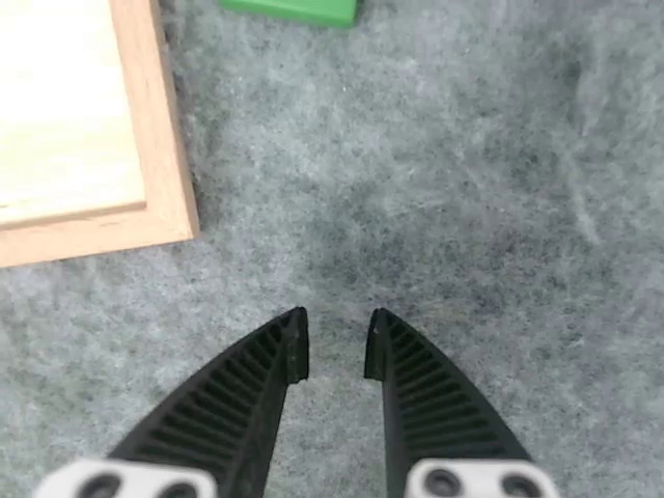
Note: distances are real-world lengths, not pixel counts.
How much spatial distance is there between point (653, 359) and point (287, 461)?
0.117 metres

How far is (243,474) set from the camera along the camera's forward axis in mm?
81

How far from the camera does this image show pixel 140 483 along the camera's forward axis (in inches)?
2.77

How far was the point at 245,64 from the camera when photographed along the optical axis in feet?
0.439

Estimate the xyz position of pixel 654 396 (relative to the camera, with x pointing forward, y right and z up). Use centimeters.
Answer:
(14.7, 10.2, -4.8)

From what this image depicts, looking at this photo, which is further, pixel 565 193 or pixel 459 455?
pixel 565 193

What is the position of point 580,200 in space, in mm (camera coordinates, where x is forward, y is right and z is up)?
(139, 75, 13)

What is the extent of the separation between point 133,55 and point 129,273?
0.061 metres

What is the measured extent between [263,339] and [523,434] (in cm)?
9.1

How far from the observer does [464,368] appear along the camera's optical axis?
0.144 m

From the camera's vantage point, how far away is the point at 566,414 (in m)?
0.146

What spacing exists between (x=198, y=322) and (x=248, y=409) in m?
0.055

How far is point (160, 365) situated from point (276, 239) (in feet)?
0.170

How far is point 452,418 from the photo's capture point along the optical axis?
0.293 ft

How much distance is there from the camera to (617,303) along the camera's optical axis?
0.143 metres

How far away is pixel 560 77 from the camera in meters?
0.135

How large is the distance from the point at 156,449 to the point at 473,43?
128 millimetres

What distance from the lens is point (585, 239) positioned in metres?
0.140

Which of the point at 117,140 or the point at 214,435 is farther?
the point at 117,140

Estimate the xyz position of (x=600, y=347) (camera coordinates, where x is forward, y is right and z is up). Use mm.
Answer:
(144, 83, -31)
